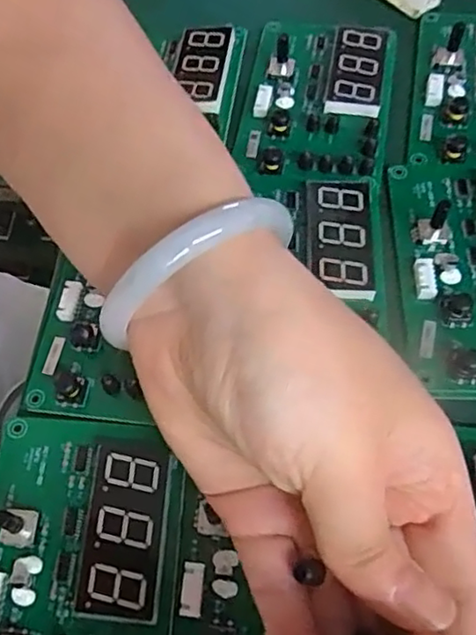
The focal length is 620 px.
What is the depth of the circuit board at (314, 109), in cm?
33.1
